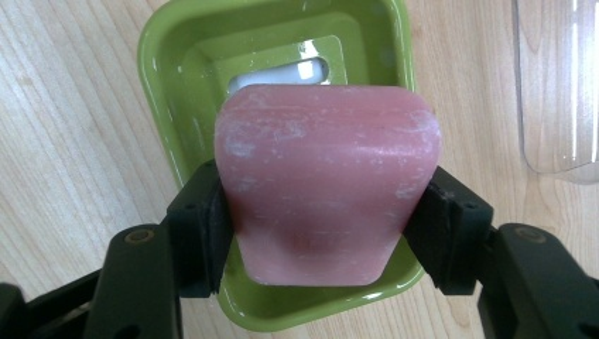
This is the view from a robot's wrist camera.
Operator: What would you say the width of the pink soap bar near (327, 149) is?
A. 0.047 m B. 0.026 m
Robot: A
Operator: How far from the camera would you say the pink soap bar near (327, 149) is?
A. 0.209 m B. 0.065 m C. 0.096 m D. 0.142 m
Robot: B
